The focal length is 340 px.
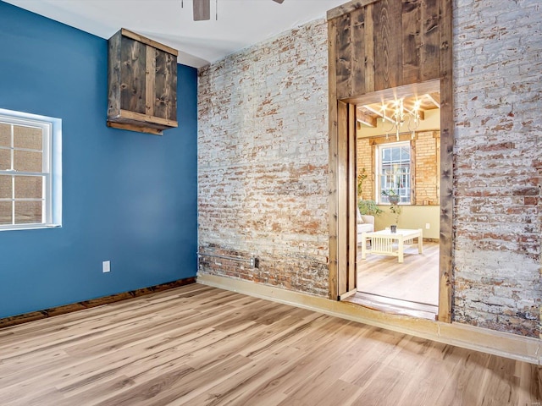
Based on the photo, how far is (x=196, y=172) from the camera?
4969 millimetres

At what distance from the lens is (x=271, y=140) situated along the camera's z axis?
13.4 ft

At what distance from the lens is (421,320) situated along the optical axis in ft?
9.73

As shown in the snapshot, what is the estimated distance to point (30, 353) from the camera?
8.68 feet

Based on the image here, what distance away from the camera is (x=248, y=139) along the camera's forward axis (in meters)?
4.32

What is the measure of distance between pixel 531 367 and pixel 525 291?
0.52 meters

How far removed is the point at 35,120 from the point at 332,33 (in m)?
3.19

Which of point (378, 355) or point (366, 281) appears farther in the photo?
point (366, 281)

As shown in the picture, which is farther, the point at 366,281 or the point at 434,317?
the point at 366,281

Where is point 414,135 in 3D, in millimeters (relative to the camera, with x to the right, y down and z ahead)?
(3544, -1662, 8391)

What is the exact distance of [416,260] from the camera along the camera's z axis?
5973 mm

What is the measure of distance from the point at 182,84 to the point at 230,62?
2.56ft

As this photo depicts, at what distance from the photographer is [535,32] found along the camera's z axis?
250 centimetres

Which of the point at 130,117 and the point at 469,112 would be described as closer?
the point at 469,112

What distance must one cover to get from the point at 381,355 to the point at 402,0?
308cm

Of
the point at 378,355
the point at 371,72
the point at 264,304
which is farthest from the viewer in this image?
the point at 264,304

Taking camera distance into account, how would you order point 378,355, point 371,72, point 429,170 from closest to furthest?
1. point 378,355
2. point 371,72
3. point 429,170

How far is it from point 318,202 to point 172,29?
254 cm

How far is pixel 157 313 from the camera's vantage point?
11.9 ft

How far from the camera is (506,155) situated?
2.59m

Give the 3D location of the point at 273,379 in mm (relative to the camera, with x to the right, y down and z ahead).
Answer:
(20, 1176, 2264)

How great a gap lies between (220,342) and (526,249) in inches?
97.7

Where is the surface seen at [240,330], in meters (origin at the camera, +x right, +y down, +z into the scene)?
(-0.28, 1.17, 3.12)
